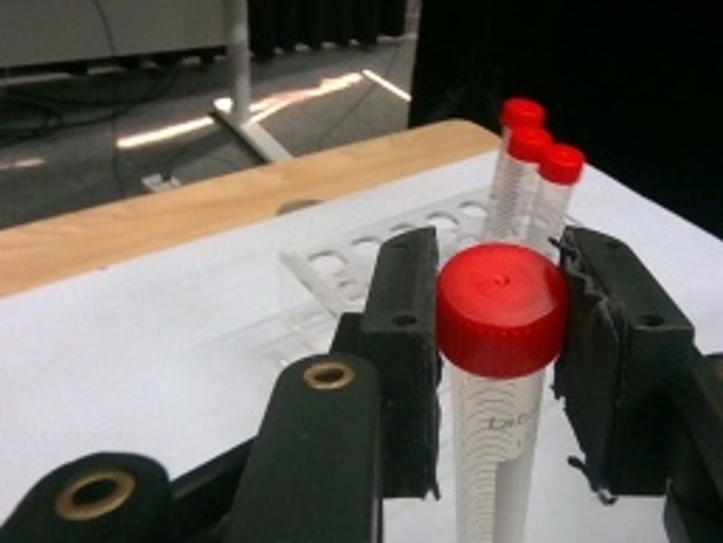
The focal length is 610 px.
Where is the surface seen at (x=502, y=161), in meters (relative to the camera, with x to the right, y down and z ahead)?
(0.070, -0.055, 0.298)

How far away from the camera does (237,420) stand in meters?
0.305

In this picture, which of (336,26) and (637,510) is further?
(336,26)

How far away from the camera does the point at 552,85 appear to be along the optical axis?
4.360ft

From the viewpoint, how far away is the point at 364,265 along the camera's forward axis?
11.46 inches

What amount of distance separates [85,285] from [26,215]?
1.243 metres

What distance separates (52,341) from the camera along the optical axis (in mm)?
337

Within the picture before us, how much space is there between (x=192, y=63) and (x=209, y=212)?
1916 mm

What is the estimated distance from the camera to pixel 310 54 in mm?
2386

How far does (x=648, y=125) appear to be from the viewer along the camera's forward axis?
3.568ft

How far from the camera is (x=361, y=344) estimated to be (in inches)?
2.98

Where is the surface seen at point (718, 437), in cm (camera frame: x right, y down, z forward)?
(3.6, 1.7, 5.8)

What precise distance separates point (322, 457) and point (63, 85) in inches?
86.55

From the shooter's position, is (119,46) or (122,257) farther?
(119,46)

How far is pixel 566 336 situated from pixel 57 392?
28.8 centimetres

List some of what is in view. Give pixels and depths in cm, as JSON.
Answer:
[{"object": "red-capped tube", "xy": [499, 398], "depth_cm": 9.2}]

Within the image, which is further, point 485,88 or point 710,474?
point 485,88

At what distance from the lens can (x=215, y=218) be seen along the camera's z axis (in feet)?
1.541
